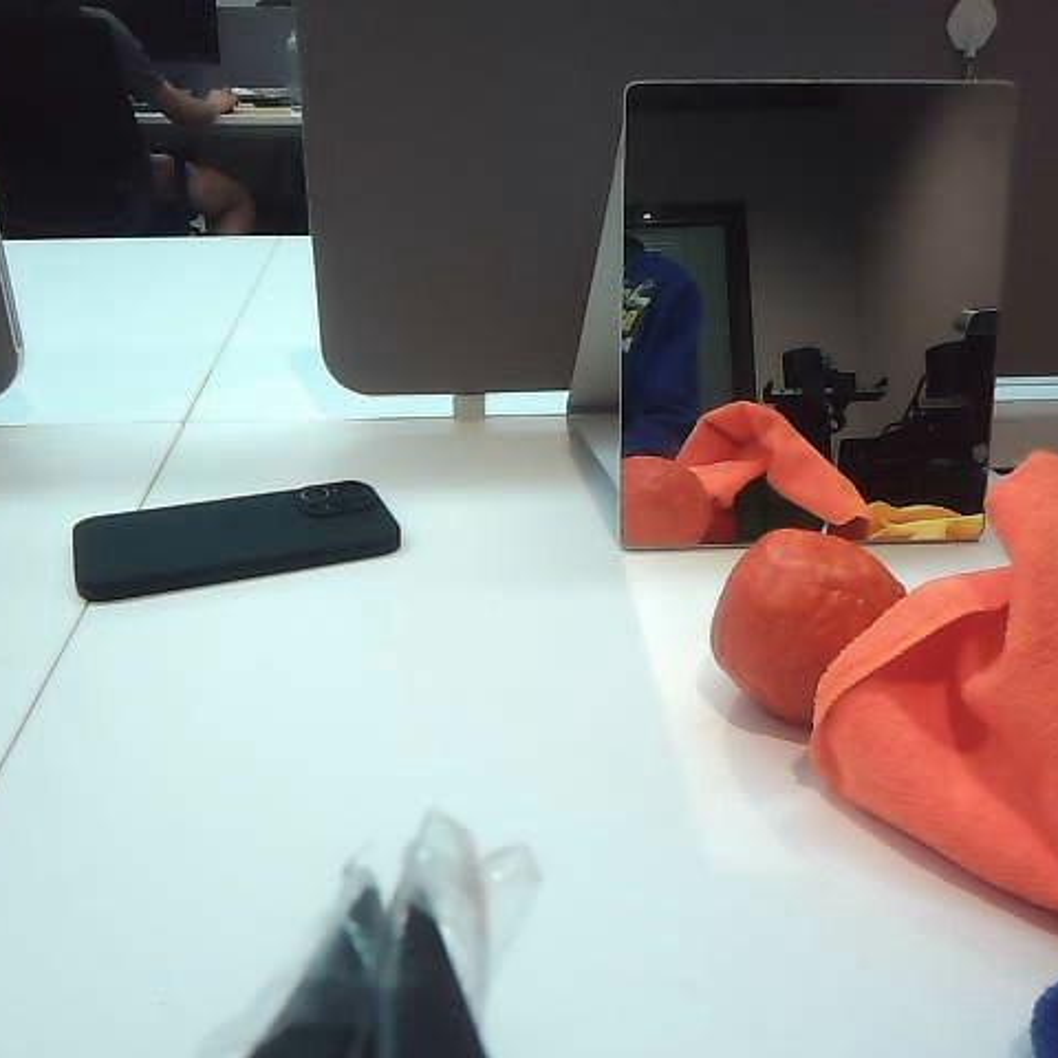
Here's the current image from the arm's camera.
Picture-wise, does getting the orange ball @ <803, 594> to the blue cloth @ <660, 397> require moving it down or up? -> Up
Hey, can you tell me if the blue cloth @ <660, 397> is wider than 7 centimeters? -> No
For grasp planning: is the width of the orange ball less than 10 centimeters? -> Yes
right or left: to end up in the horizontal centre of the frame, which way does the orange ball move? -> Left
